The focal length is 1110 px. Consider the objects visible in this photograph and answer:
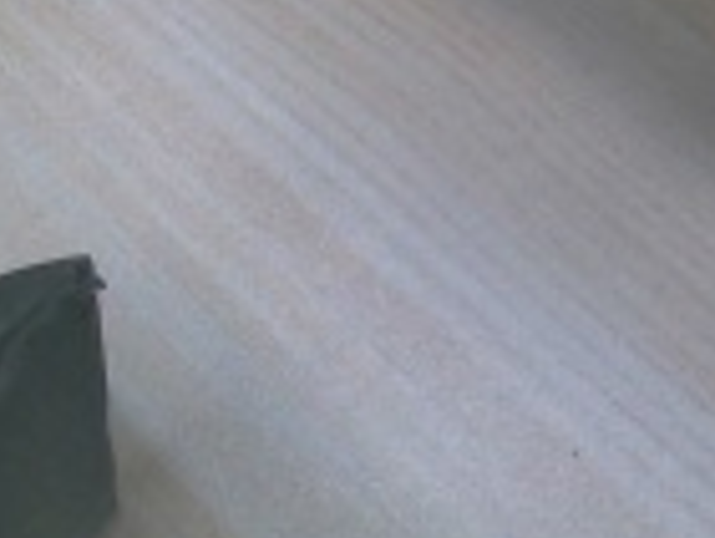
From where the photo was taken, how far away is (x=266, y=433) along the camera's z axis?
0.126 metres

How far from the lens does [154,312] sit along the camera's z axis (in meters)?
0.135

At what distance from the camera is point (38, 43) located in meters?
0.154

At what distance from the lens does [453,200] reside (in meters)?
0.138

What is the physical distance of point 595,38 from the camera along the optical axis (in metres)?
0.147

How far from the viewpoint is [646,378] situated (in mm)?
125

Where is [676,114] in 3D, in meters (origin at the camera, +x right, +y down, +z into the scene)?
(0.042, -0.020, 0.140)

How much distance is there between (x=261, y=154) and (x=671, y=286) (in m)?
0.054

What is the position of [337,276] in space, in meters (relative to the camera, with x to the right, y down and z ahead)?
(-0.002, 0.001, 0.134)

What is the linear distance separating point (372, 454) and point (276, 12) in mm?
64

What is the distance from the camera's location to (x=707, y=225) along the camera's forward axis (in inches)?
5.22

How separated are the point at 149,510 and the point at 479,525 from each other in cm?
3.6

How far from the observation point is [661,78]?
0.143 m

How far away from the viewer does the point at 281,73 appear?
0.148m

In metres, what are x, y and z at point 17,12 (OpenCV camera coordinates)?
(-0.046, -0.035, 0.156)

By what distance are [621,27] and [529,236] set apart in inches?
1.36

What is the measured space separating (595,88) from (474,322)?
1.47 inches

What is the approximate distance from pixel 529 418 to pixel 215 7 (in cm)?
7.2
